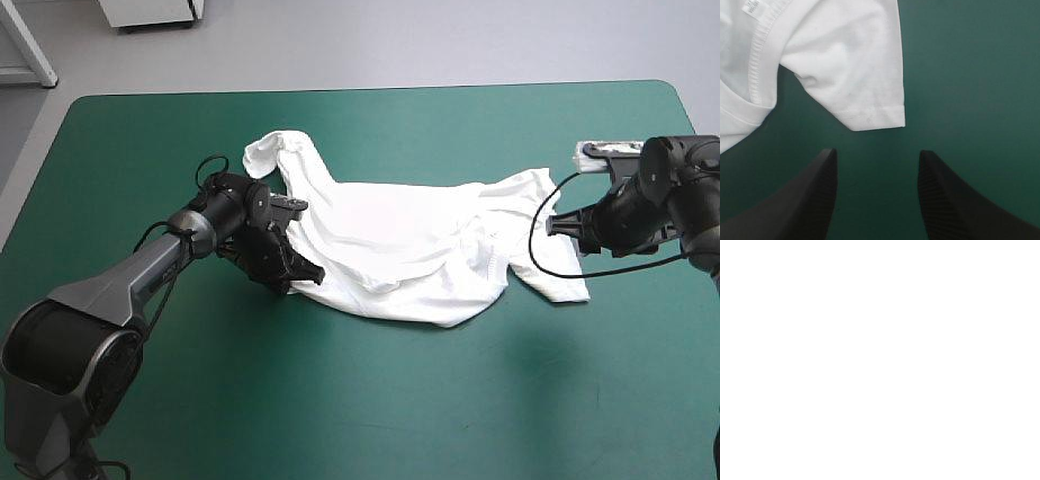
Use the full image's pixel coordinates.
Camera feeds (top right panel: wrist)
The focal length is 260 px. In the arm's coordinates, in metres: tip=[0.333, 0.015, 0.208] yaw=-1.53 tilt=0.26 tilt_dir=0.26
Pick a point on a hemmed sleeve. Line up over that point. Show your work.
Hemmed sleeve: at (860, 64)
Where the gripper would land: (883, 119)
Error right in the picture ≈ -0.023 m
Error up in the picture ≈ 0.051 m
Picture right, in the arm's axes = (cos(yaw), sin(yaw)) = (cos(-1.53), sin(-1.53)) = (0.041, -0.999)
Picture up, in the arm's axes = (-sin(yaw), cos(yaw)) = (0.999, 0.041)
Move = error right * picture right + error up * picture up = -0.023 * (0.041, -0.999) + 0.051 * (0.999, 0.041) = (0.050, 0.025) m
Target = tip + move = (0.333, 0.015) + (0.050, 0.025) = (0.383, 0.040) m
Distance to move = sqrt(0.050^2 + 0.025^2) = 0.056 m
Lined up before moving (within 0.02 m)? 0.056 >= 0.02, so no
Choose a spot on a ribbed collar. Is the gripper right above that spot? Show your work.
Ribbed collar: at (764, 53)
Where the gripper would land: (883, 119)
Error right in the picture ≈ -0.110 m
Error up in the picture ≈ 0.059 m
Picture right, in the arm's axes = (cos(yaw), sin(yaw)) = (cos(-1.53), sin(-1.53)) = (0.041, -0.999)
Picture up, in the arm's axes = (-sin(yaw), cos(yaw)) = (0.999, 0.041)
Move = error right * picture right + error up * picture up = -0.110 * (0.041, -0.999) + 0.059 * (0.999, 0.041) = (0.054, 0.112) m
Target = tip + move = (0.333, 0.015) + (0.054, 0.112) = (0.387, 0.127) m
Distance to move = sqrt(0.054^2 + 0.112^2) = 0.124 m
Lined up (within 0.02 m)? 0.124 >= 0.02, so no
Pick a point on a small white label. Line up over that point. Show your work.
Small white label: at (751, 5)
Where the gripper would land: (883, 119)
Error right in the picture ≈ -0.119 m
Error up in the picture ≈ 0.100 m
Picture right, in the arm's axes = (cos(yaw), sin(yaw)) = (cos(-1.53), sin(-1.53)) = (0.041, -0.999)
Picture up, in the arm's axes = (-sin(yaw), cos(yaw)) = (0.999, 0.041)
Move = error right * picture right + error up * picture up = -0.119 * (0.041, -0.999) + 0.100 * (0.999, 0.041) = (0.095, 0.123) m
Target = tip + move = (0.333, 0.015) + (0.095, 0.123) = (0.428, 0.138) m
Distance to move = sqrt(0.095^2 + 0.123^2) = 0.155 m
Lined up before moving (within 0.02 m)? 0.155 >= 0.02, so no
